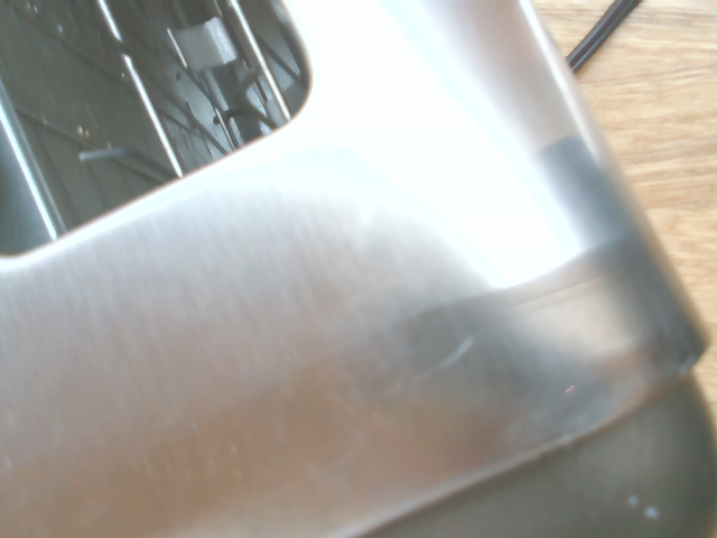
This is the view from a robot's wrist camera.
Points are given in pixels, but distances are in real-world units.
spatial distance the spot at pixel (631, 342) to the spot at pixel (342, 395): 2.7 centimeters.
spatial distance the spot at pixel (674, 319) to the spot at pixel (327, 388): 3.4 centimeters.
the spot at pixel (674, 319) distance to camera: 6.5 centimeters.
